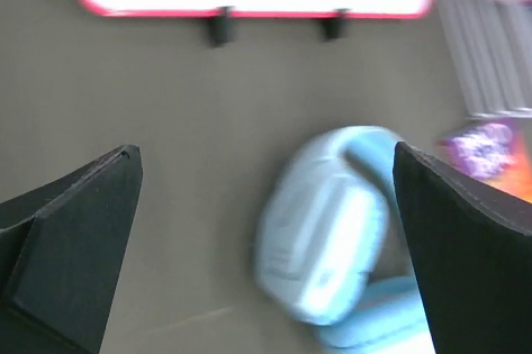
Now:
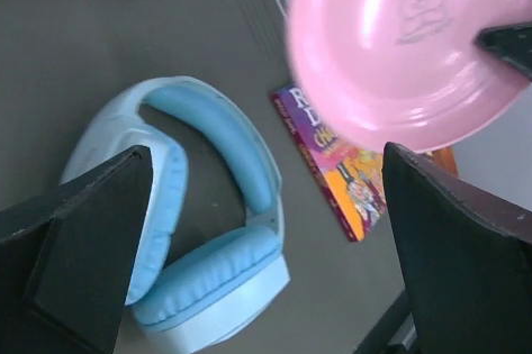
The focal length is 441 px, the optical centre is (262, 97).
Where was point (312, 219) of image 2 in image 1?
hidden
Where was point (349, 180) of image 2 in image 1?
hidden
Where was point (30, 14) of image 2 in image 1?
[256, 56]
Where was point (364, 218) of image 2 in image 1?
hidden
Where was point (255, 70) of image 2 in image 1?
[430, 121]
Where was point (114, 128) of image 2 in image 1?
[326, 169]
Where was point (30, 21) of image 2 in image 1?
[256, 63]
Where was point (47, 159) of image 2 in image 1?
[260, 182]
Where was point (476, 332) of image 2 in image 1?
on the gripper
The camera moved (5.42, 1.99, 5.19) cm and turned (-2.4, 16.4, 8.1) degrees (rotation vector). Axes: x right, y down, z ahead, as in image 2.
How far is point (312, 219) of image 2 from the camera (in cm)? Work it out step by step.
Same point in image 1: hidden, so can't triangulate
Depth ≈ 47.8 cm
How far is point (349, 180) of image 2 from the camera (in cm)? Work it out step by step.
Same point in image 1: hidden, so can't triangulate
Depth ≈ 53.1 cm
